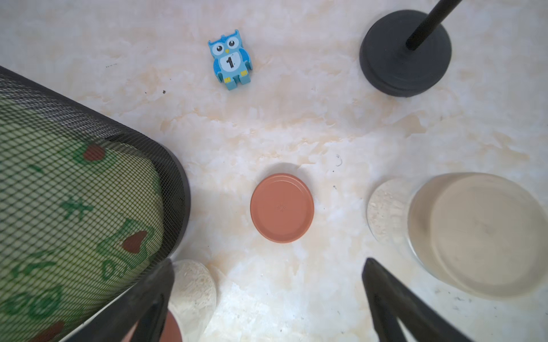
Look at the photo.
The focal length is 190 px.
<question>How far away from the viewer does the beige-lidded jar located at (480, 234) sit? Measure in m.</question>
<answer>0.132</answer>
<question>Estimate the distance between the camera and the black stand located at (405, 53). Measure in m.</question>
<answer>0.254</answer>
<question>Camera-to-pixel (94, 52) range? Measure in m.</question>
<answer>0.309</answer>
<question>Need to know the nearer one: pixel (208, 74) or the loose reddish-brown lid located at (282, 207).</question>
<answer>loose reddish-brown lid located at (282, 207)</answer>
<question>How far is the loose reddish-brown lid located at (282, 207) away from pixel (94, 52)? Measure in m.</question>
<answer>0.376</answer>
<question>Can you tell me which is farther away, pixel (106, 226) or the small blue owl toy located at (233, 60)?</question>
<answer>small blue owl toy located at (233, 60)</answer>
